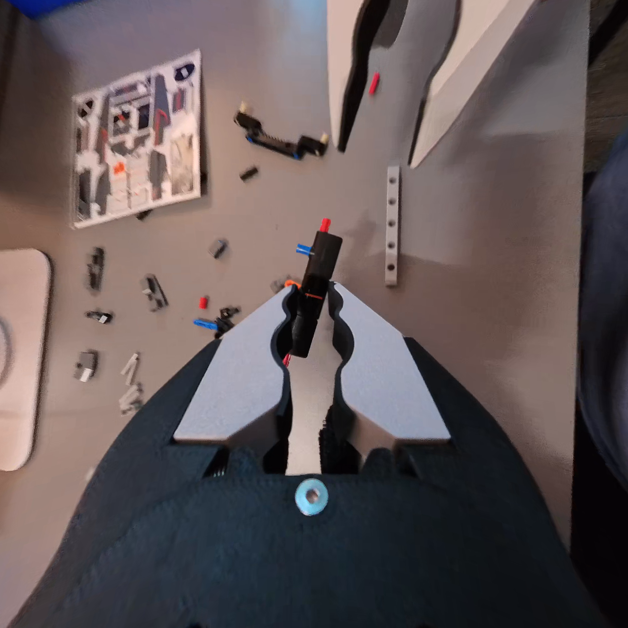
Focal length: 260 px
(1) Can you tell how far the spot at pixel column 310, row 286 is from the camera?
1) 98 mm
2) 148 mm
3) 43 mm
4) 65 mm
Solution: 2
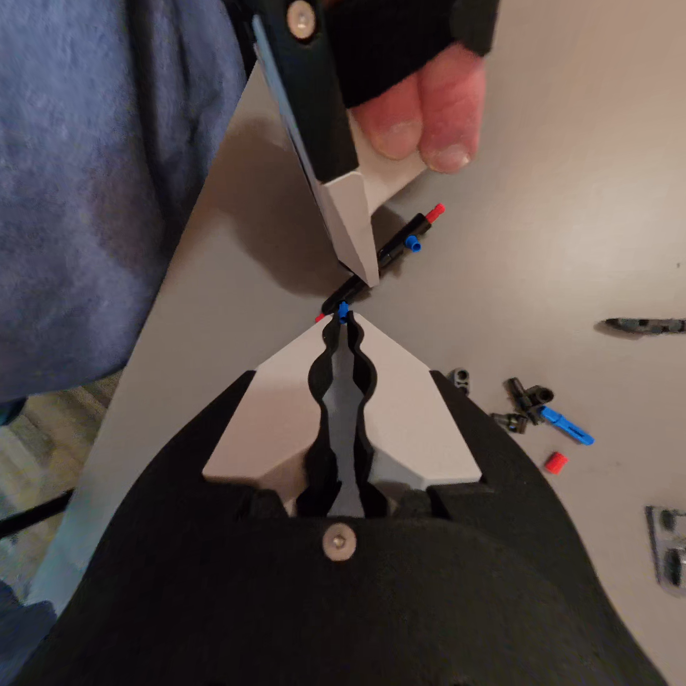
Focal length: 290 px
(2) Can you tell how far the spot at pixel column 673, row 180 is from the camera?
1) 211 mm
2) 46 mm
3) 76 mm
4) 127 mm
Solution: 4
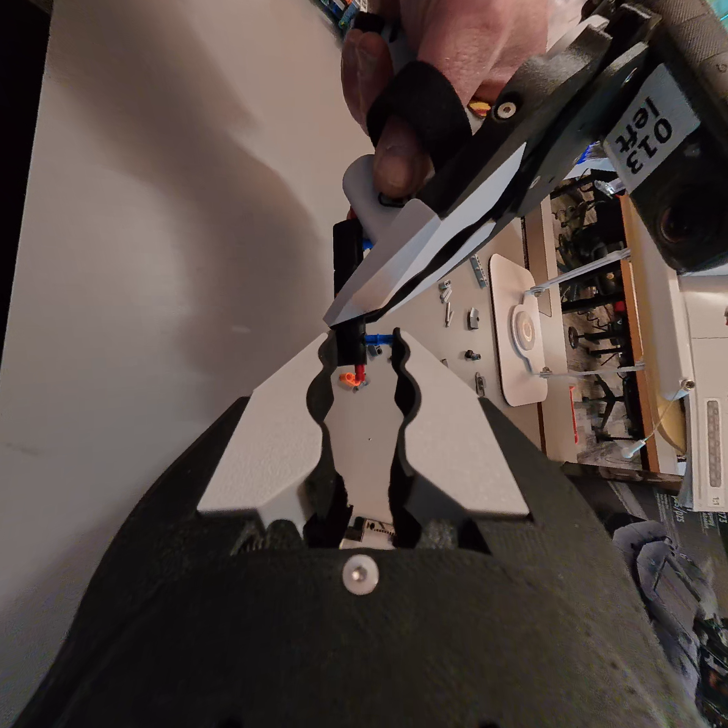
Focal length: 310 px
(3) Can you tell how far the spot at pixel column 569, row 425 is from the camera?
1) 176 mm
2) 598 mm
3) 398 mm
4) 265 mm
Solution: 2
